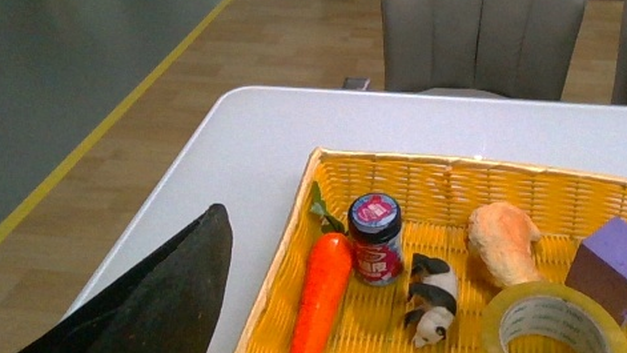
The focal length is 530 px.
* **the tape at pixel (555,311) left/right of gripper:** Right
* **remaining TCP advance to the tape at pixel (555,311):** 21 cm
* **the tape at pixel (555,311) height off gripper centerline, wrist view:** 28 cm down
